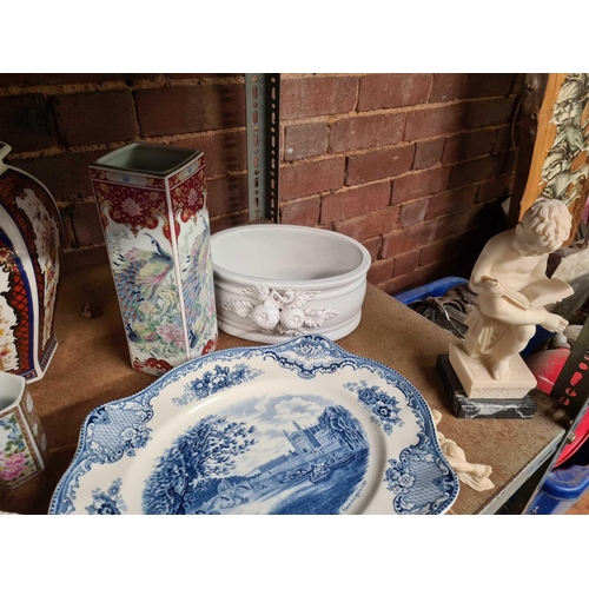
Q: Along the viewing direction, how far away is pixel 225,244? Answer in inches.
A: It's 34.9in away.
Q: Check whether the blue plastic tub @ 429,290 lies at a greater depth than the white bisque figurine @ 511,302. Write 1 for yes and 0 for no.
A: 1
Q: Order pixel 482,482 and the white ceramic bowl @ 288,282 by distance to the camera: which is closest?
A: Closer: pixel 482,482
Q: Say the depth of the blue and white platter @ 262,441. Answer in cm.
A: Somewhere near 71.0cm.
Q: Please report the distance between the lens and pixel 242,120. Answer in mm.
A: Pixel 242,120 sits about 987mm away.
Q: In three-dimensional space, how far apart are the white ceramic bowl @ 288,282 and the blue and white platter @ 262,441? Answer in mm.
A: The distance is about 182mm.
